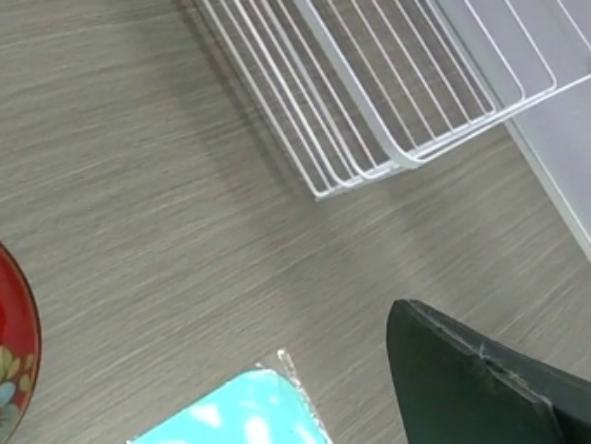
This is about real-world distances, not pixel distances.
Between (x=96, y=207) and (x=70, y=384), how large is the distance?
0.11 m

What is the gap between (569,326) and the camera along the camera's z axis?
65.2cm

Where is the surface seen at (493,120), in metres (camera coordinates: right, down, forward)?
(0.161, -0.084, 0.590)

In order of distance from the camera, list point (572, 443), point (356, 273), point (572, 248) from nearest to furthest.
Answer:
point (572, 443) < point (356, 273) < point (572, 248)

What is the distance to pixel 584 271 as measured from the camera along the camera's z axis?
0.70 meters

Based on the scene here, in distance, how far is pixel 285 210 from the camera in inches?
20.02

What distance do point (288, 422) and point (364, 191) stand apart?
0.21 m

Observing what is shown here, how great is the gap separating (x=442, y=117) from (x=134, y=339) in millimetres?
395

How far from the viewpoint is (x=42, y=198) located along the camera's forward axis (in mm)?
399

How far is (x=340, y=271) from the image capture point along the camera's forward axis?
516 millimetres

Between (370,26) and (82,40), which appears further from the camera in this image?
(370,26)

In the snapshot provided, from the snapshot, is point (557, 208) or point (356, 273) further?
point (557, 208)

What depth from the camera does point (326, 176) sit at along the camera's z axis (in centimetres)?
54.8

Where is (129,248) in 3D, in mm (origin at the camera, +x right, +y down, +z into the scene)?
(-105, 17, 420)

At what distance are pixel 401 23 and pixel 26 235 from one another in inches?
17.78

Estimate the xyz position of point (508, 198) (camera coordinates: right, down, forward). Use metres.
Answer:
(0.200, -0.022, 0.677)

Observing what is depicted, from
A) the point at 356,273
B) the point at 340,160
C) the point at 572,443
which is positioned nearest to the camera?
the point at 572,443

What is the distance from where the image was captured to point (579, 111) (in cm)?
78.2

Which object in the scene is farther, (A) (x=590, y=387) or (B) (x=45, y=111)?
(B) (x=45, y=111)

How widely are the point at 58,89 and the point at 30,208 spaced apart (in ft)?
0.30

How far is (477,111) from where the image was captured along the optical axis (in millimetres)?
705

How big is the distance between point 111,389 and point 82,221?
104 mm

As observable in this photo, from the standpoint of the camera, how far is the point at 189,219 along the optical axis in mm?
456
